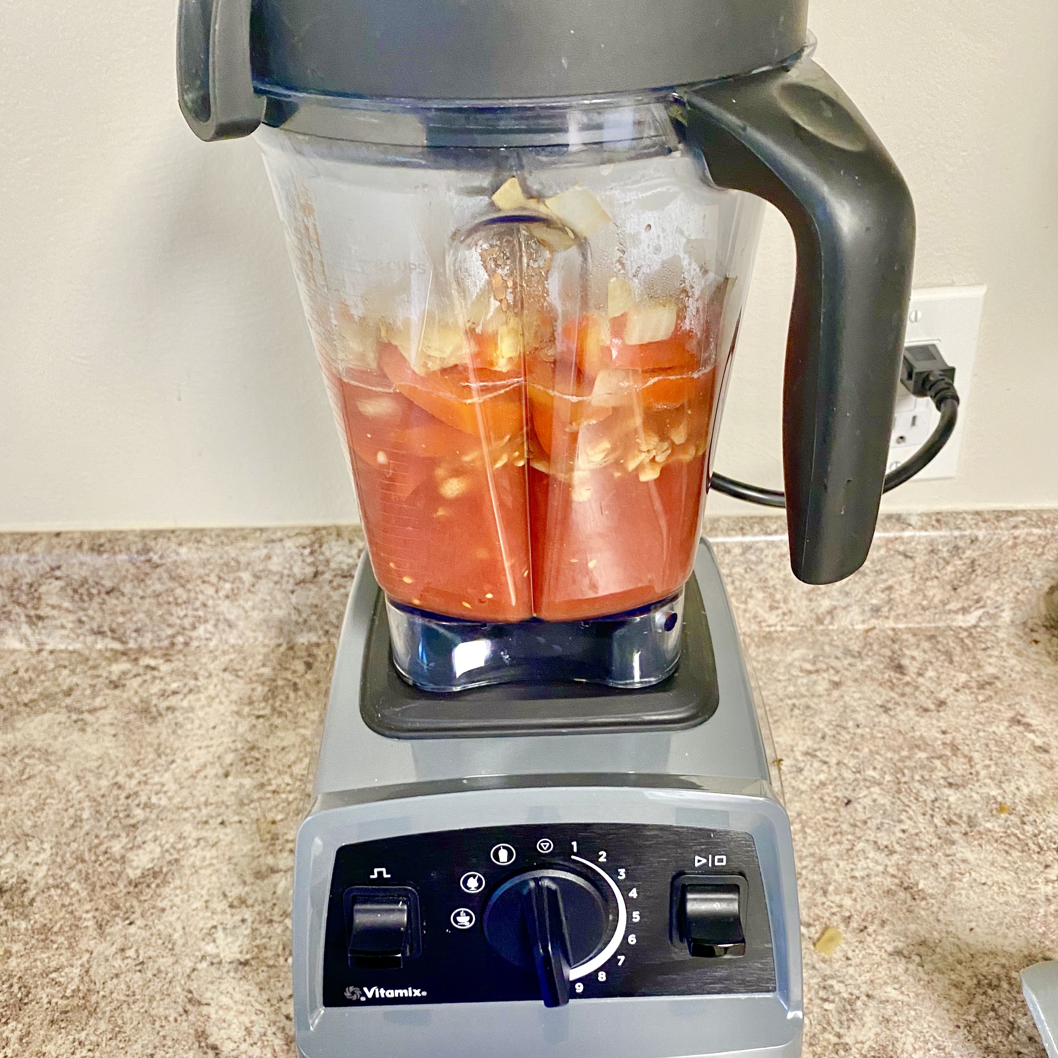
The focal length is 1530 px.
Length of the chopped onion piece seen at <579, 210>?
(A) 60 mm
(B) 38 mm
(C) 24 mm
=> C
What's the depth to the clear plastic pitcher seen at <522, 349>?
(A) 216 mm
(B) 361 mm
(C) 601 mm
(D) 130 mm
=> C
How far is the white outlet cover plate seen at <957, 350> from where the picture was taken?
(A) 460 mm
(B) 1527 mm
(C) 2782 mm
(D) 838 mm
=> D
Measure longest side of the chopped tomato seen at <459, 394>.
(A) 114 mm
(B) 61 mm
=> B
Teleop here, how wide is the chopped onion piece seen at <579, 210> so I can set the jaws?
(A) 15 mm
(B) 48 mm
(C) 27 mm
=> A
how wide would u say the clear plastic pitcher seen at <522, 349> is
(A) 207 mm
(B) 354 mm
(C) 70 mm
(D) 121 mm
=> A
Compute the depth of the chopped tomato seen at <459, 394> in camera coordinates.
(A) 350 mm
(B) 605 mm
=> B
Which is nearer to us in this shot, the power cord seen at <912, 379> or the chopped onion piece seen at <579, 210>?
(A) the chopped onion piece
(B) the power cord
=> A
